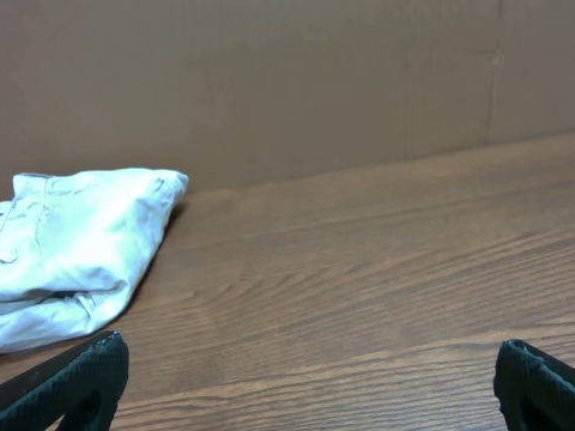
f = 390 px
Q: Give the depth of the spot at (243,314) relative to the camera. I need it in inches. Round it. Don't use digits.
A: fourteen inches
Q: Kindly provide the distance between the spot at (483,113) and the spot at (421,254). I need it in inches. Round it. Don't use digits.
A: thirteen inches
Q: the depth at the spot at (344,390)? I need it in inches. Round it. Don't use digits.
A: eleven inches
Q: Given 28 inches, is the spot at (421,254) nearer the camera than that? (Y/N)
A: Y
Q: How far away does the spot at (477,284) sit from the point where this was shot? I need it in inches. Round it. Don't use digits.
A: fourteen inches
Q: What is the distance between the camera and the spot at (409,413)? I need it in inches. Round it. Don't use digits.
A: ten inches
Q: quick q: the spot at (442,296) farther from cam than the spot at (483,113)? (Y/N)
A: N
